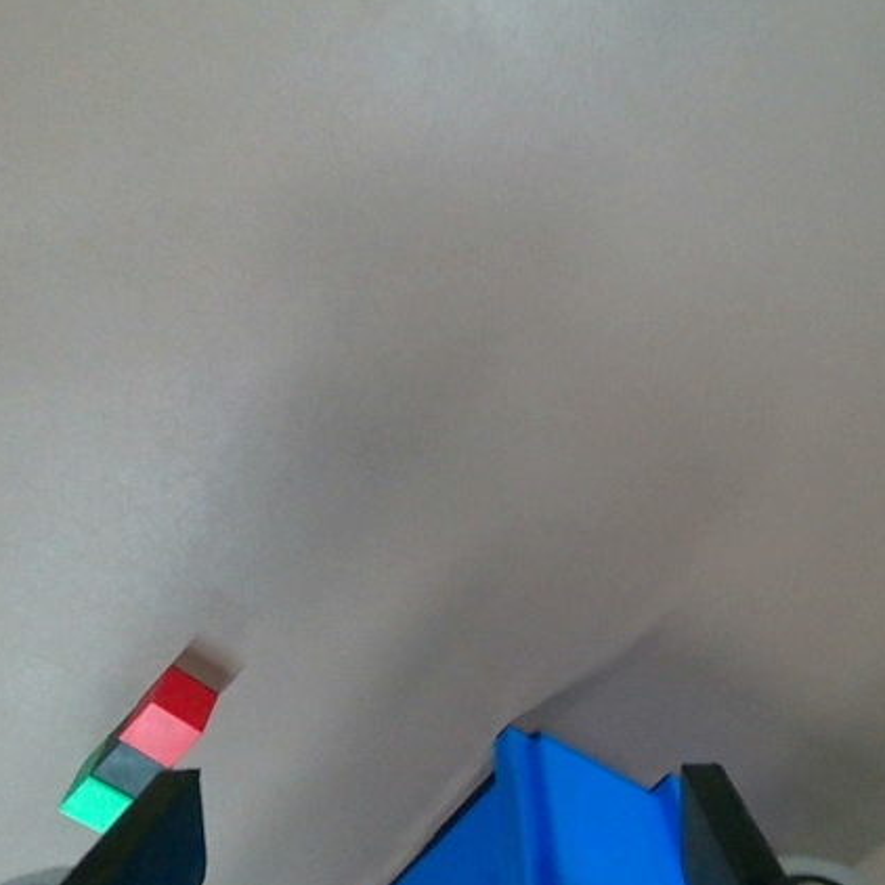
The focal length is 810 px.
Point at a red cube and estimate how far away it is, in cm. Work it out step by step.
Position in the image: (170, 716)
Endpoints: (143, 699), (197, 735)
Apparent size = √((197 - 143)² + (735 - 699)²) = 65 px
True size ≈ 3.7 cm
Depth = focal length × true size / apparent size = 810 × 3.7 / 65 = 46.1 cm
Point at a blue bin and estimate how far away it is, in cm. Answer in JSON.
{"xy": [554, 883], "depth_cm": 40.4}
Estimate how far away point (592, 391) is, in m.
0.43
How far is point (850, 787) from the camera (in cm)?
56.0
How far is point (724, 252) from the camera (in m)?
0.40
